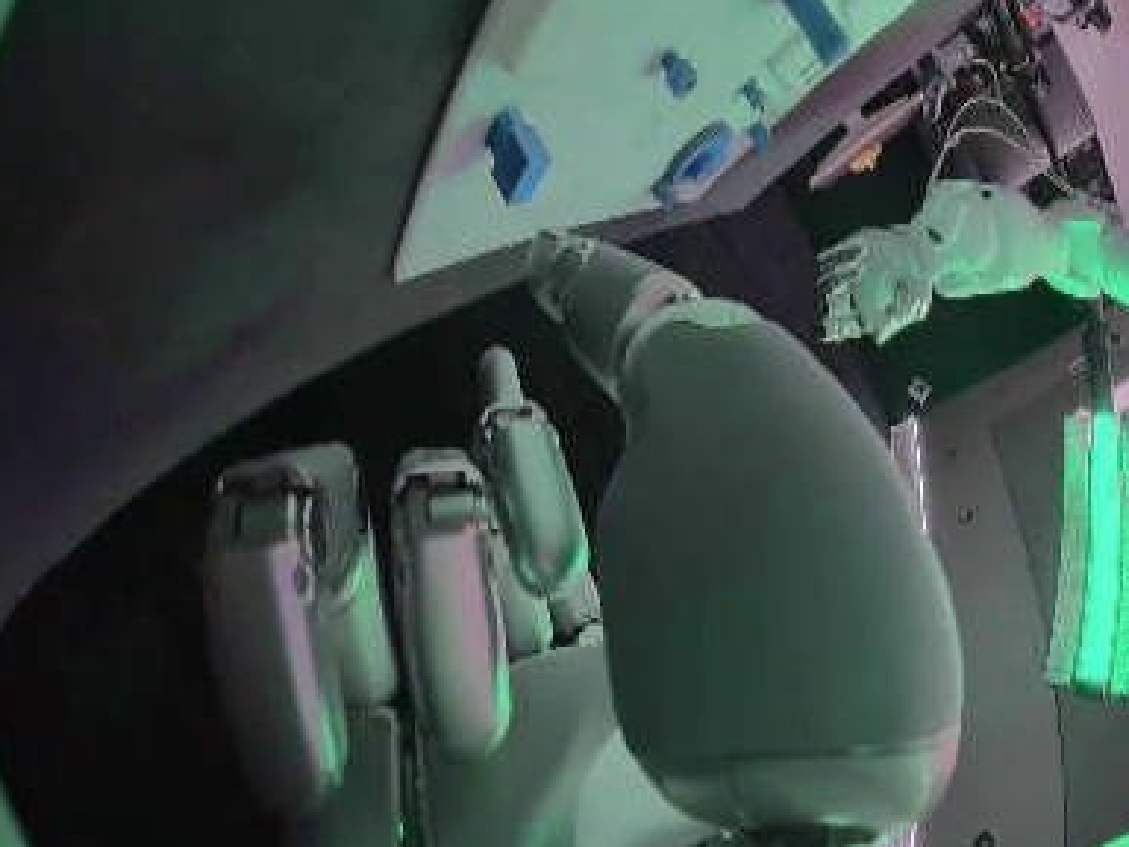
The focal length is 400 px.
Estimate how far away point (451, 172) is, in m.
0.144
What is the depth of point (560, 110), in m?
0.156
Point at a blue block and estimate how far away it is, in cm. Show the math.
Position in the image: (521, 160)
Edges: (507, 109), (529, 197)
Size in the image = sqrt((529 - 507)**2 + (197 - 109)**2) = 91 px
True size ~ 3.0 cm
Depth = focal length * true size / size in the image = 400 * 3.0 / 91 = 13.2 cm
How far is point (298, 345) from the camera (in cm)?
16.6
